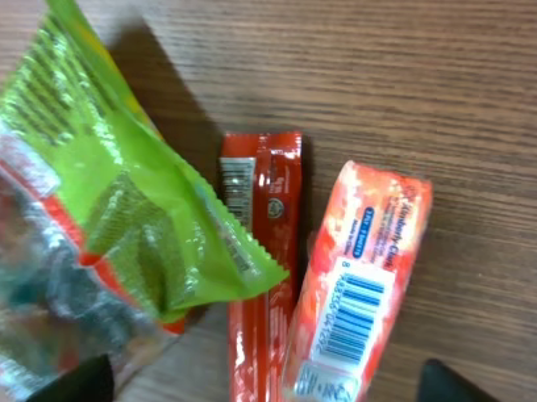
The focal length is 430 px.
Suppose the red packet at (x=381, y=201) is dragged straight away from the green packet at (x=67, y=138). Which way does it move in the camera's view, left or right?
Right.
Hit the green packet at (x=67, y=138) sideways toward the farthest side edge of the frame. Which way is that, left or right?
Right.
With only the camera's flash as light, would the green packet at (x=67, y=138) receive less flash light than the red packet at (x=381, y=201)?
Yes.
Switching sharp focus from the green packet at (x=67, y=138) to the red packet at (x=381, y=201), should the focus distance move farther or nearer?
Nearer.
